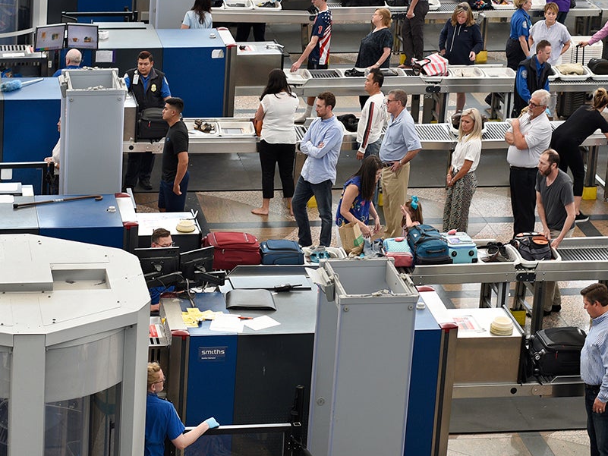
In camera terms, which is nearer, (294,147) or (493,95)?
(294,147)

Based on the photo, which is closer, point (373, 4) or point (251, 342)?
point (251, 342)

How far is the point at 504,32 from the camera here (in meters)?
19.9

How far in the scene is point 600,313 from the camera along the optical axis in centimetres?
883

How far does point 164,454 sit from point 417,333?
195 centimetres

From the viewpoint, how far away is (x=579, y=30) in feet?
61.1

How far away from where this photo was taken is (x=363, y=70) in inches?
592

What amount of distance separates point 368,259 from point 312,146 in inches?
150

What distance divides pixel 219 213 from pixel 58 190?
8.02 feet

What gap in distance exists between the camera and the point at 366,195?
1140 centimetres

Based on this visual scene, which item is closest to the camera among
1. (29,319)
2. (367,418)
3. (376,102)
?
(29,319)

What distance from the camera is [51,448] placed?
6.86 m

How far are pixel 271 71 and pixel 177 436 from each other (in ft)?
21.9

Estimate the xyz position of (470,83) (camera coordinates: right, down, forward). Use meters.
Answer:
(1.74, -1.50, 15.02)

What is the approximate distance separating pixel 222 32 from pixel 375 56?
1.60 m

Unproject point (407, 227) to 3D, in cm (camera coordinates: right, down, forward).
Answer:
(82, -1, 1146)

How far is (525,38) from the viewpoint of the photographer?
608 inches

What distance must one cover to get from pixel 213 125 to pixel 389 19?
2.20 m

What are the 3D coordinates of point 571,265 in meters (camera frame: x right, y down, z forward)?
(1.98, 0.28, 10.71)

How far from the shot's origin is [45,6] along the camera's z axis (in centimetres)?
1431

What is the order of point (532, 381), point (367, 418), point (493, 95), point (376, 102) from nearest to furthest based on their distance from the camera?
point (367, 418) → point (532, 381) → point (376, 102) → point (493, 95)

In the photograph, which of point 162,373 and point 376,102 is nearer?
point 162,373

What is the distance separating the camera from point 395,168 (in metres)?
12.2
